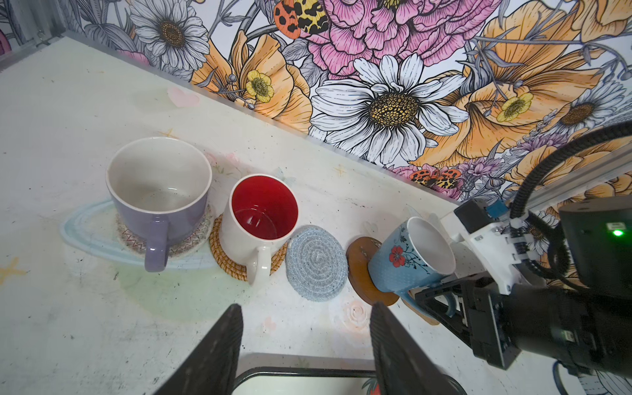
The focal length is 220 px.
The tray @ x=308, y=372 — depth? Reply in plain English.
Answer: Roughly 0.246 m.
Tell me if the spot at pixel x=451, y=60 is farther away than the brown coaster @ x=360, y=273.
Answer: Yes.
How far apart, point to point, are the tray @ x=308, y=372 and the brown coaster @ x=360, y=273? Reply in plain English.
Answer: About 0.154 m, straight-line.
